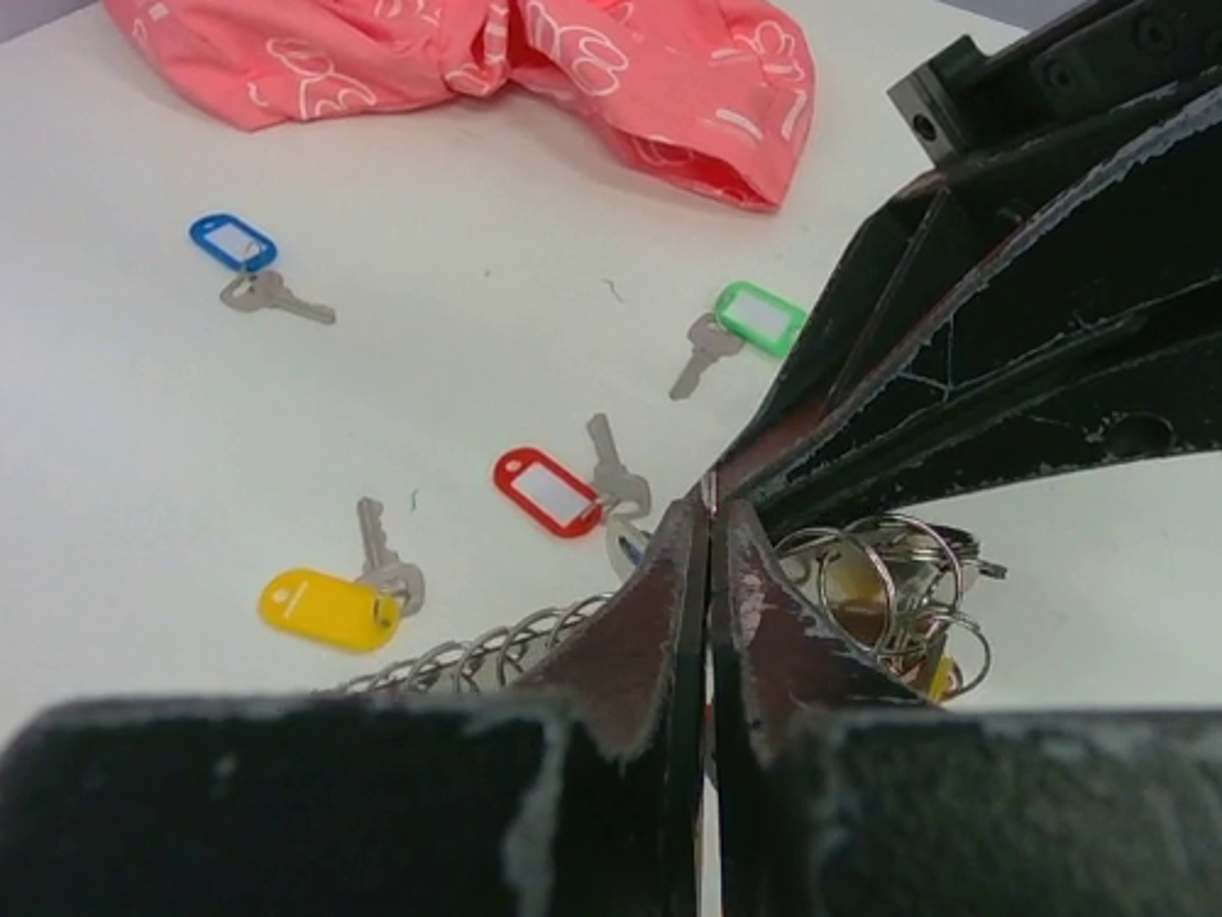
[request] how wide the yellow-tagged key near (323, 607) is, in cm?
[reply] Approx. 2.1cm.
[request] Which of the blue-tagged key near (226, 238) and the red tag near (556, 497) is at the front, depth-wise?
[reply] The red tag.
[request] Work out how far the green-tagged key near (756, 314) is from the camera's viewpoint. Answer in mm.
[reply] Approx. 419mm.
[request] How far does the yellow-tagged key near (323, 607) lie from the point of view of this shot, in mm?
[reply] Approx. 317mm.
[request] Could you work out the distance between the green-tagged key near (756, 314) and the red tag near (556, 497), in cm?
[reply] Approx. 12.3cm.
